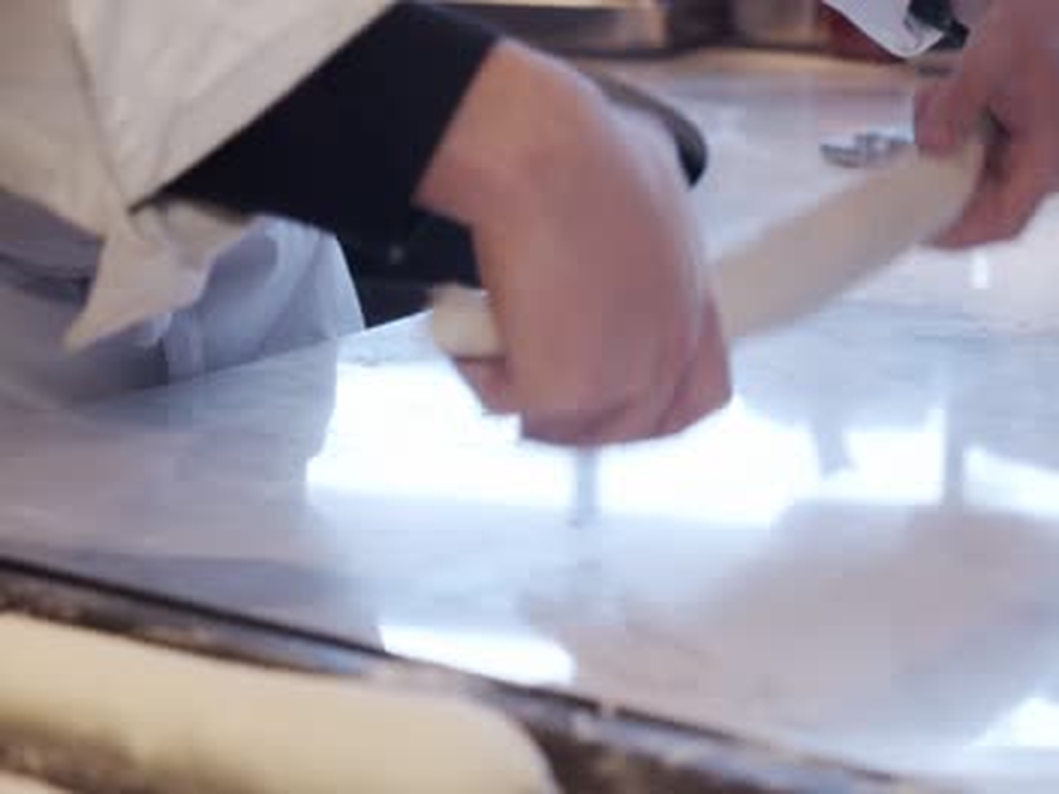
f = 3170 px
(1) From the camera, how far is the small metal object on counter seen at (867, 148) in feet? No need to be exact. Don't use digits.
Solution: seven feet
